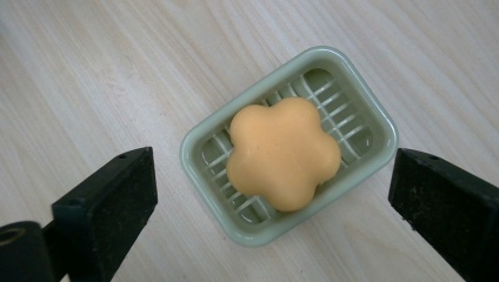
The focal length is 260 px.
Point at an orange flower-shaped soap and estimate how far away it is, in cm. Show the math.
Pixel: (285, 159)
Edge pixels: (284, 99), (284, 210)
Span in the image = 210 - 99 = 111 px
Actual span ≈ 6.0 cm
Depth = focal length × actual span / span in the image = 260 × 6.0 / 111 = 14.1 cm
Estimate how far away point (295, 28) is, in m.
0.19
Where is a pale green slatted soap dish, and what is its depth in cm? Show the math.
Pixel: (319, 78)
Edge pixels: (206, 201), (371, 90)
Span in the image = √((371 - 206)² + (201 - 90)²) = 199 px
Actual span ≈ 12.2 cm
Depth = focal length × actual span / span in the image = 260 × 12.2 / 199 = 15.9 cm
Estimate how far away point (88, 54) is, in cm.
19.8
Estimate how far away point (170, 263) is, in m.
0.19
